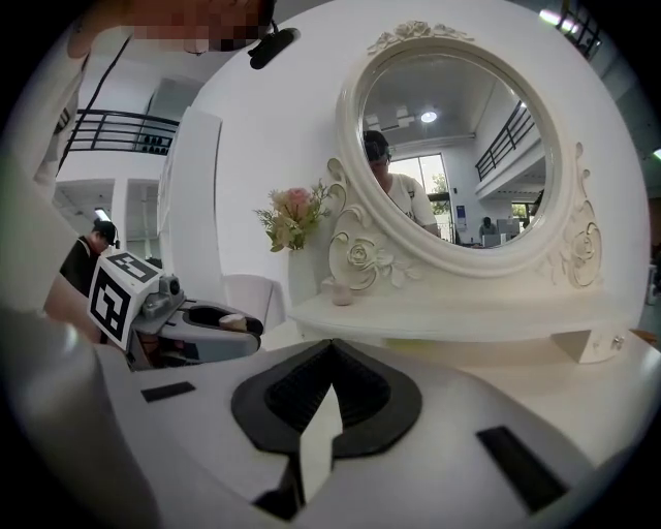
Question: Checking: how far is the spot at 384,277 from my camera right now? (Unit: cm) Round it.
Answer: 32

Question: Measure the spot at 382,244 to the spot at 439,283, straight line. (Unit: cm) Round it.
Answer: 14

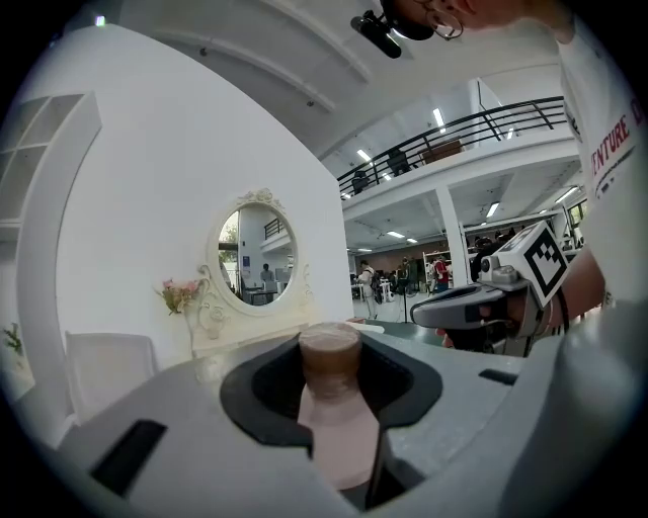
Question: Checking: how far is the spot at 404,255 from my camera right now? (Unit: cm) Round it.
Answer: 542

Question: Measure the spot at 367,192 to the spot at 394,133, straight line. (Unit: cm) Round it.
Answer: 314

